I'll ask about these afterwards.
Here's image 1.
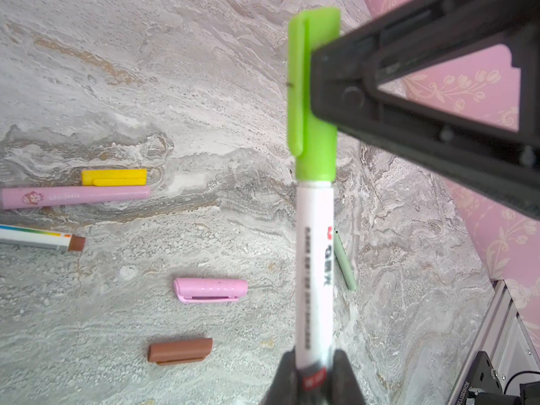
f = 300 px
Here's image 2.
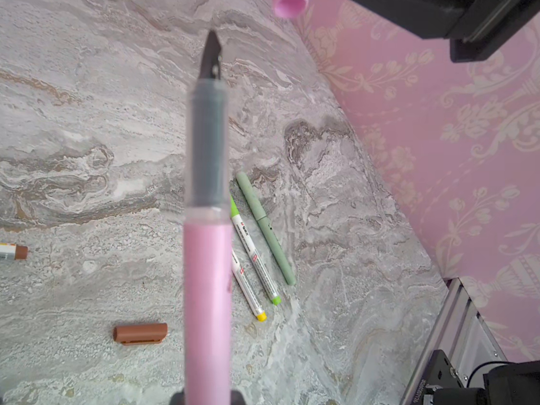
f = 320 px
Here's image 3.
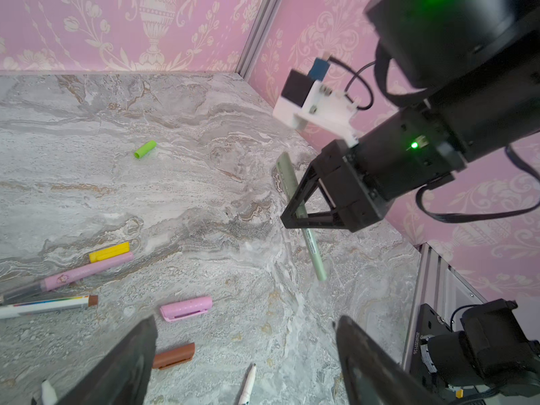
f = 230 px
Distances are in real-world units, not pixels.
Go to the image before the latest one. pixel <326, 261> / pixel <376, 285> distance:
106 mm
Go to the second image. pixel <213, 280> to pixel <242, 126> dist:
394 mm
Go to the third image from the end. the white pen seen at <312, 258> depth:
75 mm
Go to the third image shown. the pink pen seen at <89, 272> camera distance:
224 mm
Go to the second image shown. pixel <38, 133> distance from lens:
249 mm
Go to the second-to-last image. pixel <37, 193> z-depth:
229 mm
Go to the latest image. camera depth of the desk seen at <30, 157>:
260 mm
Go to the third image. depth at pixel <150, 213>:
304 mm
